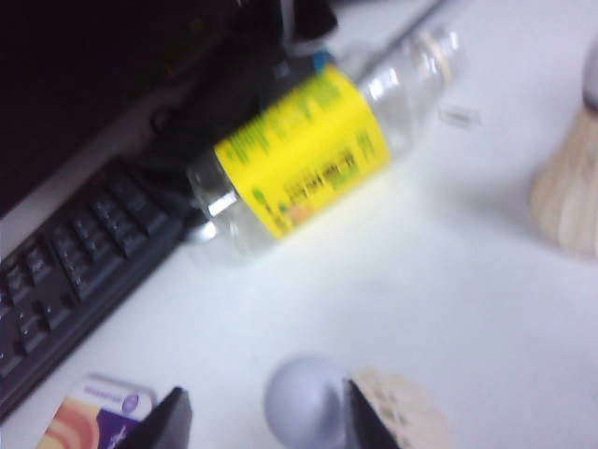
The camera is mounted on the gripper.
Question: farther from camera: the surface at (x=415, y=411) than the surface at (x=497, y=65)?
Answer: no

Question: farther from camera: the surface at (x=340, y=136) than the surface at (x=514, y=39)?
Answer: no

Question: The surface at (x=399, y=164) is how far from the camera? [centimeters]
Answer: 26 cm

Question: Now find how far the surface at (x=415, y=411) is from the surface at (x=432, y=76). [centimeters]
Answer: 18 cm

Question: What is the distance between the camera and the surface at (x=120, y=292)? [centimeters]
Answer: 27 cm

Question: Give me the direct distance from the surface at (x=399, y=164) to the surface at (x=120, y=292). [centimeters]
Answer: 19 cm

